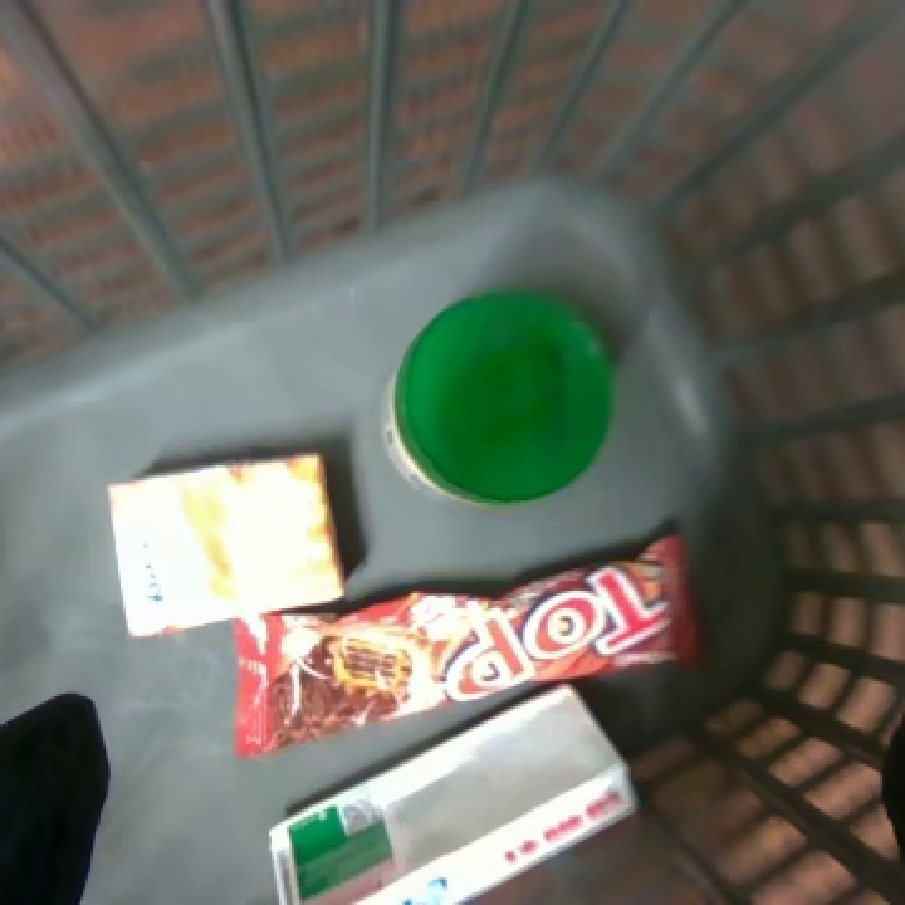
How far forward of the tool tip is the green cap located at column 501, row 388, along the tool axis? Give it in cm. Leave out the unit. 15.9
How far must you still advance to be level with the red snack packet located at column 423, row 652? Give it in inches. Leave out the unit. 6.8
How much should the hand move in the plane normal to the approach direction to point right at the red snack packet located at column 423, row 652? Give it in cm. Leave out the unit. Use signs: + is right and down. (-2.6, 13.0)
